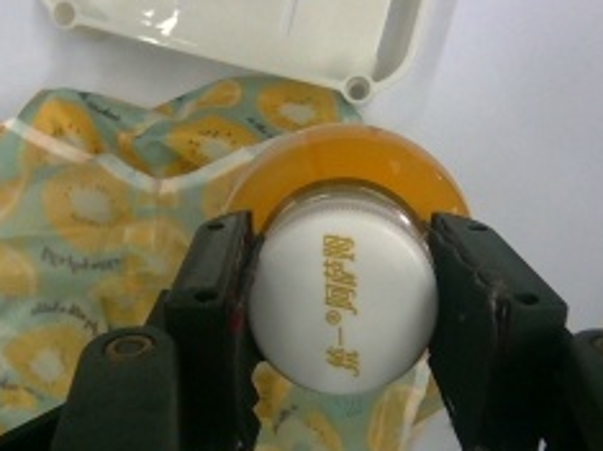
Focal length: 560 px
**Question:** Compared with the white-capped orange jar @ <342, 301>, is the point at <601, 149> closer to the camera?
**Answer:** Nope.

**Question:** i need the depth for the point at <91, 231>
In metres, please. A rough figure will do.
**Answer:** 0.26 m from the camera.

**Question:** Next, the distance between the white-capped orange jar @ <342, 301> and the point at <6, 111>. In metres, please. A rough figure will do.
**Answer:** About 0.33 m apart.

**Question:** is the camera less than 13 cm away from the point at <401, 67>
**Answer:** Nope.

